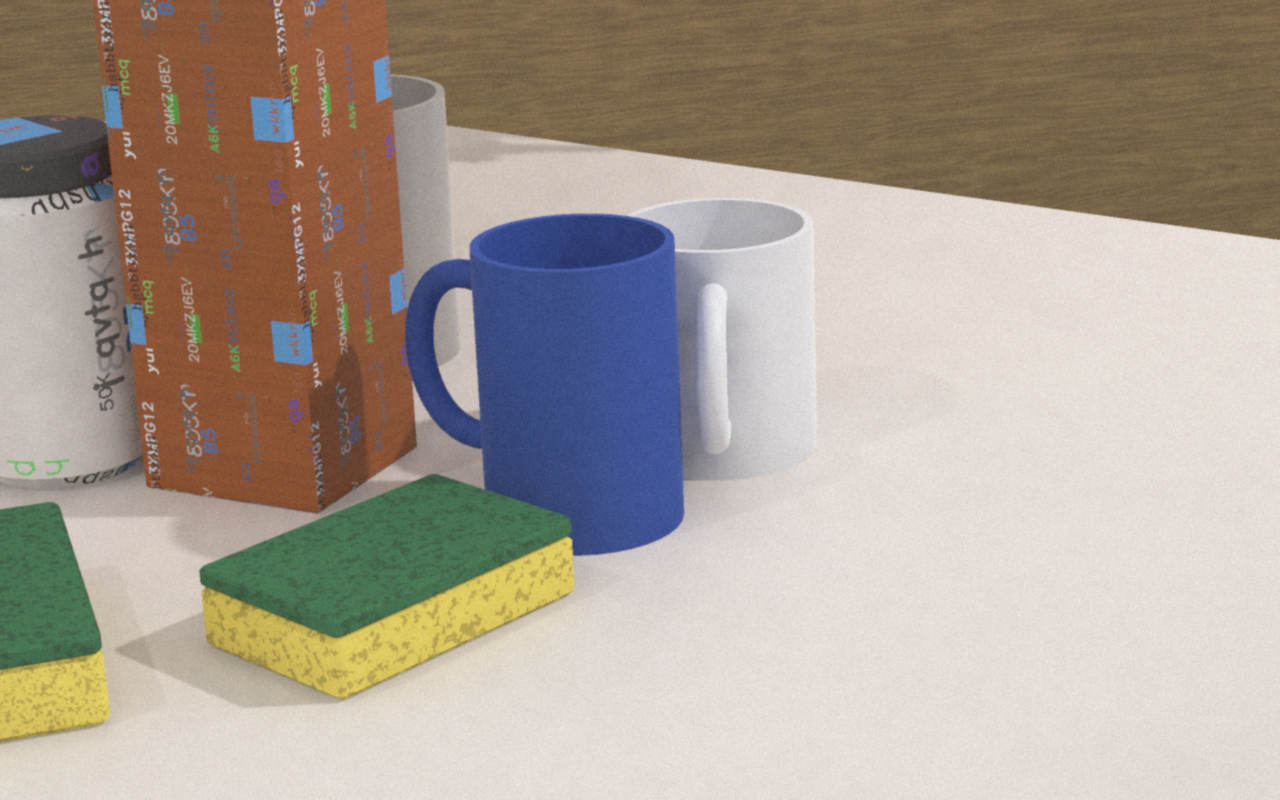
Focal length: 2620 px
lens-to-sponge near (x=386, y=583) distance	78 centimeters.
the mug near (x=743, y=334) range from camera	90 centimeters.
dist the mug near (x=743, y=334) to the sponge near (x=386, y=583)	18 centimeters.
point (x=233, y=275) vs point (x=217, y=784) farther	Point (x=233, y=275).
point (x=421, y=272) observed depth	103 centimeters.
